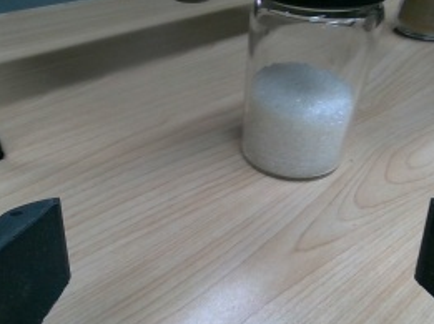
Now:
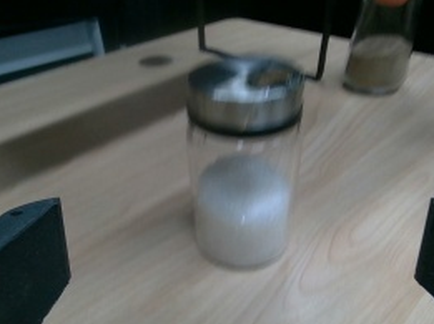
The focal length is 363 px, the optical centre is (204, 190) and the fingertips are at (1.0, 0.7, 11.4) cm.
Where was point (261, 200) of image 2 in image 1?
[323, 102]
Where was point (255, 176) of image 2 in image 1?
[315, 81]
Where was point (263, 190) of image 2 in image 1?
[325, 93]
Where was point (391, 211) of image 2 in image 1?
out of view
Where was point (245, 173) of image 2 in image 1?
[304, 77]
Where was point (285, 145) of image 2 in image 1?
[355, 44]
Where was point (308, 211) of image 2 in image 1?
[361, 136]
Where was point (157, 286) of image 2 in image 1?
[199, 189]
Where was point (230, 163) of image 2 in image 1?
[287, 68]
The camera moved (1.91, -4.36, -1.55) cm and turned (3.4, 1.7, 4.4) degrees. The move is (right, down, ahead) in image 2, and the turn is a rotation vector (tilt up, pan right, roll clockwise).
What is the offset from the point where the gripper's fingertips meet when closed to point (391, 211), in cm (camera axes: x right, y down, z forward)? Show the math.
Same point in image 1: out of view, so can't triangulate
Estimated depth ≈ 24.9 cm
Right of the camera ≈ 13.0 cm
Down from the camera ≈ 1.5 cm
From the fingertips = (right, down, depth) - fingertips = (13.0, 1.5, 24.9) - (1.0, 0.7, 11.4) = (12.0, 0.8, 13.5) cm
Between the fingers? no
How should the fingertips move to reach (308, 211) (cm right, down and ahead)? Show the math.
Same point in image 1: (361, 136)
Lens distortion: small
Without the rotation = (361, 136) rotated by (-3.4, -1.7, -4.4) degrees = (344, 147)
Parallax in y = 147 - 211 = -64 px
Pixels from centre = 147 - 190 = -43 px
Depth = (focal length · move down - pixels from centre · move ahead) / parallax = (363 · (-4.36) - (-43) · (-1.55)) / (-64) = (-1582.68 - 66.65) / (-64) = -1649.33 / (-64) = 25.8 cm
Right of the camera = (x - centre x) · depth / focal length = (308 - 204) · 25.8 / 363 = 7.4 cm
Down from the camera = (y - centre y) · depth / focal length = (211 - 190) · 25.8 / 363 = 1.5 cm
From the fingertips = (right, down, depth) - fingertips = (7.4, 1.5, 25.8) - (1.0, 0.7, 11.4) = (6.4, 0.8, 14.4) cm
Between the fingers? no
